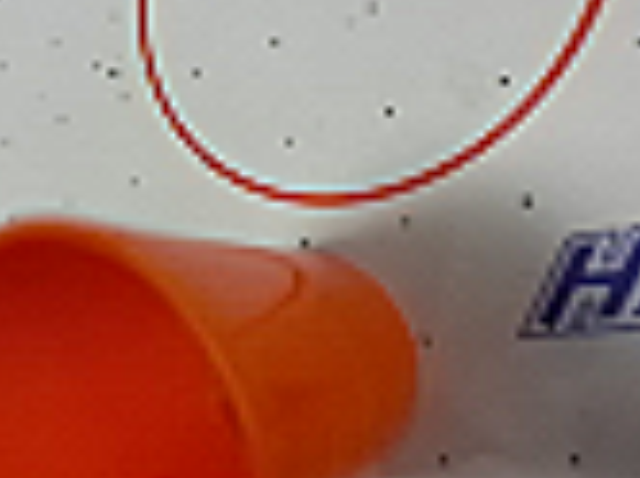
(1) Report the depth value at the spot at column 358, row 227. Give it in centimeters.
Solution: Roughly 16.2 cm from the viewpoint.
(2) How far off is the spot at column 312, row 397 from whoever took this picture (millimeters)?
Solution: That's 95 mm.
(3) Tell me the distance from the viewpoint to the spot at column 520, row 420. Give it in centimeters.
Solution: Its depth is about 14.3 cm.
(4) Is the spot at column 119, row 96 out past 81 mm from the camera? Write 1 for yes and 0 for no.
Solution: 1
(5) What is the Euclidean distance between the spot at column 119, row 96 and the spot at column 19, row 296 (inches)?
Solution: Best guess: 3.7 in.
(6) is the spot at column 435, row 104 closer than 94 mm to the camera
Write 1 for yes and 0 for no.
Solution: 0
